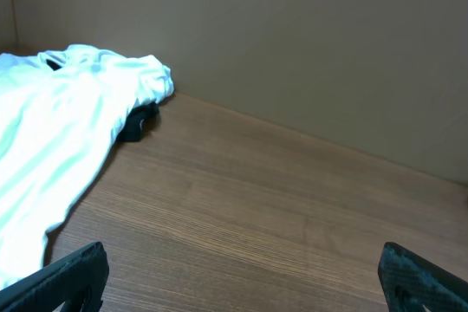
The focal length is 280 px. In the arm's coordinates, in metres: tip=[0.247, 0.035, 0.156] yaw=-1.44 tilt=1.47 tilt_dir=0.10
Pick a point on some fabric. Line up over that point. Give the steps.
Fabric: at (48, 113)
Where the gripper would land: below the image
Offset right in the image ≈ -0.229 m
Offset up in the image ≈ 0.278 m
Image right, in the arm's axes = (cos(yaw), sin(yaw)) = (cos(-1.44), sin(-1.44)) = (0.130, -0.991)
Image up, in the arm's axes = (-sin(yaw), cos(yaw)) = (0.991, 0.130)
Move = offset right × image right + offset up × image up = -0.229 × (0.130, -0.991) + 0.278 × (0.991, 0.130) = (0.246, 0.263) m
Goal = tip + move = (0.247, 0.035) + (0.246, 0.263) = (0.493, 0.298) m
Distance to move = √(0.246² + 0.263²) = 0.360 m
Lined up already (within 0.02 m)? 0.360 ≥ 0.02, so no
